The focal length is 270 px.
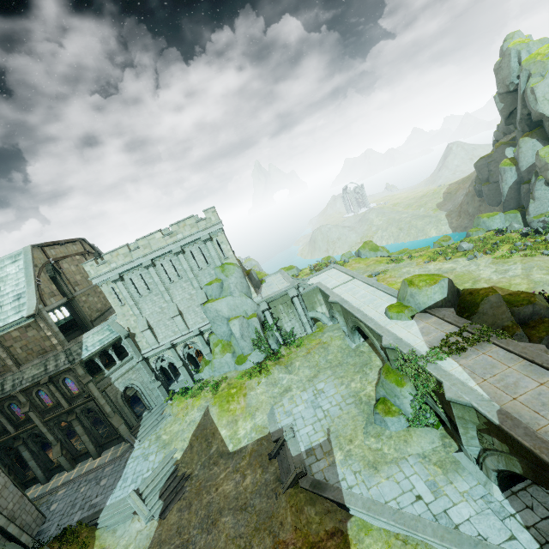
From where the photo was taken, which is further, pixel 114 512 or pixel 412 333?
pixel 114 512

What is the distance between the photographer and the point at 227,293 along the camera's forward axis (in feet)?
93.0

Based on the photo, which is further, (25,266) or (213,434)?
(25,266)

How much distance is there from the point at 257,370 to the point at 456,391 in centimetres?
1851

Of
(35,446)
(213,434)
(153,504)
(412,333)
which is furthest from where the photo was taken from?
(35,446)

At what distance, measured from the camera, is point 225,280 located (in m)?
28.3

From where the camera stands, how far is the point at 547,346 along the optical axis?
16594mm

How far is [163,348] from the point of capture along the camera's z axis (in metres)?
29.2

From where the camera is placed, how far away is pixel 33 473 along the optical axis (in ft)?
83.1

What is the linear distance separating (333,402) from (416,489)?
7.76 metres

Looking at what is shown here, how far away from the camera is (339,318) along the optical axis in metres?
26.4

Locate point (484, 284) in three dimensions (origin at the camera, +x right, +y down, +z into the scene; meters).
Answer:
(20.38, 0.96, 26.67)

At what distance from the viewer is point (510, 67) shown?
36.3 metres

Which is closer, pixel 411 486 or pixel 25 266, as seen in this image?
pixel 411 486

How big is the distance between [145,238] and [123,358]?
14.1 meters

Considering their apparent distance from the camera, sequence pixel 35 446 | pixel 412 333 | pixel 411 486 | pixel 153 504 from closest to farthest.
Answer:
pixel 411 486
pixel 412 333
pixel 153 504
pixel 35 446

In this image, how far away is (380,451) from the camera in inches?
634

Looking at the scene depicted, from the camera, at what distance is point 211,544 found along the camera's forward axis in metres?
16.4

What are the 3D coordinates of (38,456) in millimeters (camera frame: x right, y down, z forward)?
(-22088, 17037, 25656)

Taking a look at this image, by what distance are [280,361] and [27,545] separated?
22.2 m

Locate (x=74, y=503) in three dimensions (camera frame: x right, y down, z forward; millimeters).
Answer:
(-16258, 18556, 22281)

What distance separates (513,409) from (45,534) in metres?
31.5

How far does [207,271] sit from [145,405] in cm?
1550
